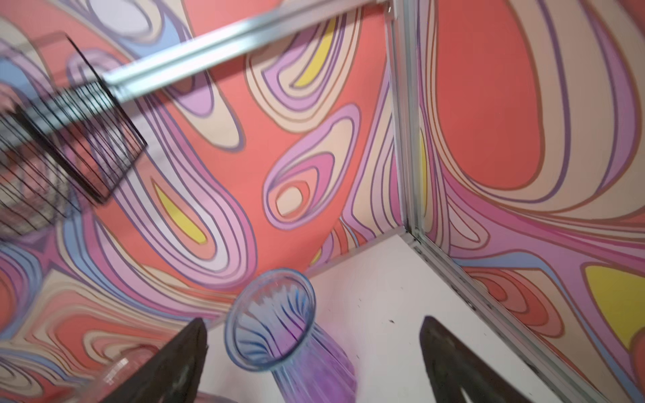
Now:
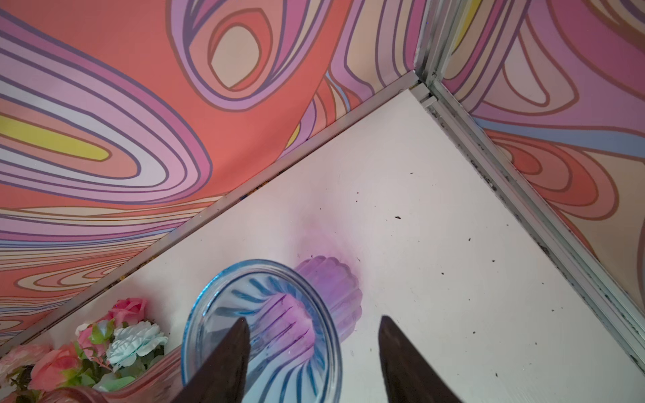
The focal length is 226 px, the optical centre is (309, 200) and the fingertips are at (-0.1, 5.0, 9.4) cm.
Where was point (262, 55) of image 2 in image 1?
[303, 201]
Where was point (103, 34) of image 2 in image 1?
[236, 182]
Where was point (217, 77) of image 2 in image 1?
[277, 209]
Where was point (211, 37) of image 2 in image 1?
[280, 190]
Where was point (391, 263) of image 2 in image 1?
[386, 361]
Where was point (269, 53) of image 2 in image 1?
[307, 201]
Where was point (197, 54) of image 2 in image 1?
[271, 196]
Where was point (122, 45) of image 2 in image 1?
[242, 187]
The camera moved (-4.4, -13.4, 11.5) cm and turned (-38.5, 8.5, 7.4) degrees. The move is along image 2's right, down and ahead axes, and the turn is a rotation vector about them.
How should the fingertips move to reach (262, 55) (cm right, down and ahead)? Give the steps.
Same point in image 1: (303, 201)
Lens distortion: small, but non-square pixels can throw off triangulation
Depth by eye ≈ 25.5 cm
Right of the camera ≈ -5.2 cm
Down from the camera ≈ -15.4 cm
From the fingertips = (right, down, depth) - fingertips = (-5.2, -15.4, 25.5) - (-0.1, 5.0, 9.4) = (-5.1, -20.4, 16.1) cm
Would closing now pinch that exact spot? no
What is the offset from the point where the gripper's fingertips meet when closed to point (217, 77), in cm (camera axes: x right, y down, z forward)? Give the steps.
Same point in image 1: (277, 209)
Lens distortion: small, but non-square pixels can throw off triangulation
Depth by eye ≈ 25.3 cm
Right of the camera ≈ -10.2 cm
Down from the camera ≈ -12.9 cm
From the fingertips = (right, down, depth) - fingertips = (-10.2, -12.9, 25.3) - (-0.1, 5.0, 9.4) = (-10.1, -17.9, 15.9) cm
Would closing now pinch that exact spot? no
